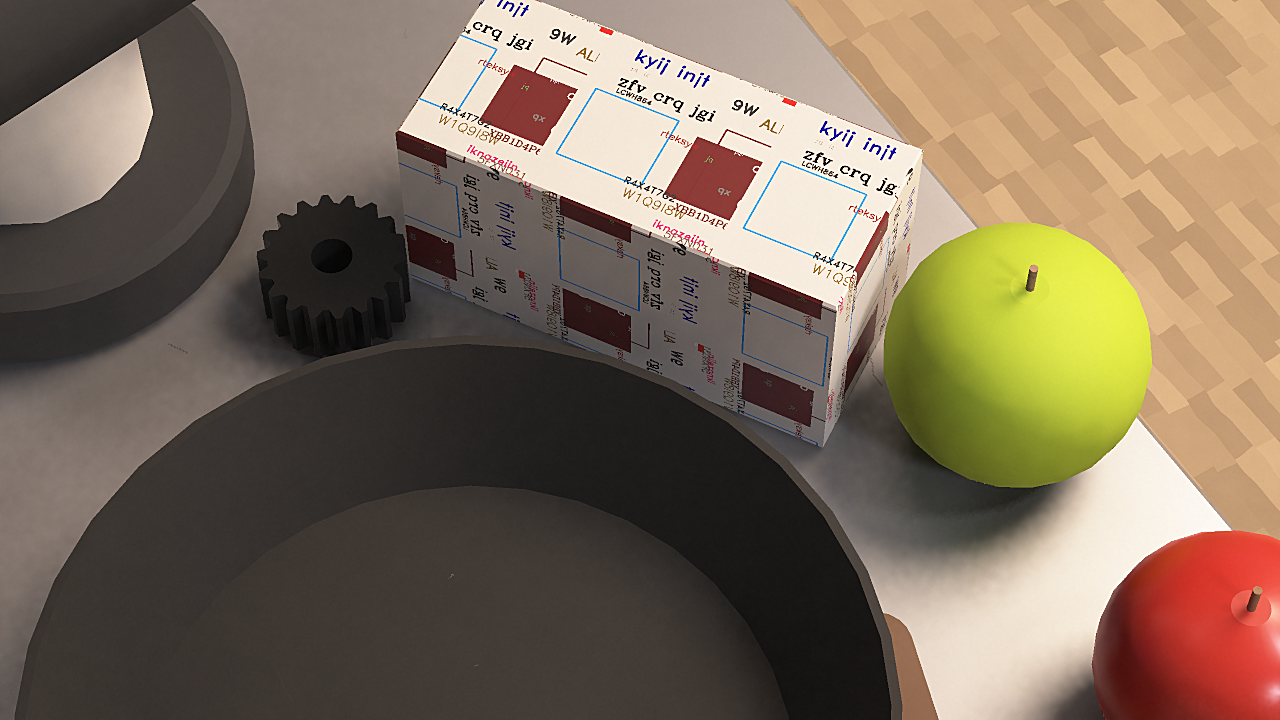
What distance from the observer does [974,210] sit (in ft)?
6.619

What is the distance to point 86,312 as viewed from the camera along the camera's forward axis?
939mm

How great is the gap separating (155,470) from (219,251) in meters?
0.105

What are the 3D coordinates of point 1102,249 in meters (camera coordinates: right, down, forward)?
(0.296, -0.071, 2.002)

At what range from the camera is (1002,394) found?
88.2cm

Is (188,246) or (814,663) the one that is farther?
(188,246)

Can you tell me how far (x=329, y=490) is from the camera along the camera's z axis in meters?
0.919

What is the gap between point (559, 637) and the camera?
2.959ft

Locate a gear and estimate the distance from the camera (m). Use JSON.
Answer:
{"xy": [334, 276], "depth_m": 0.948}

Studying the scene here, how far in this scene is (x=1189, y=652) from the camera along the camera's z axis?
2.736 feet

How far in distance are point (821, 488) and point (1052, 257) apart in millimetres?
102

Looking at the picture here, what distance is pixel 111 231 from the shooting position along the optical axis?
941 mm

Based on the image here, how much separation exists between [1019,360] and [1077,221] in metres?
1.150

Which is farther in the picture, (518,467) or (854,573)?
(518,467)

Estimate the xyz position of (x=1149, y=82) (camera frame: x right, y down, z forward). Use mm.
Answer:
(338, -184, 2072)

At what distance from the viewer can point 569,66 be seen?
3.021 feet

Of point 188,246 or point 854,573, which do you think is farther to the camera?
point 188,246

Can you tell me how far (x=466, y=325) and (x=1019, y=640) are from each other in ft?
0.645
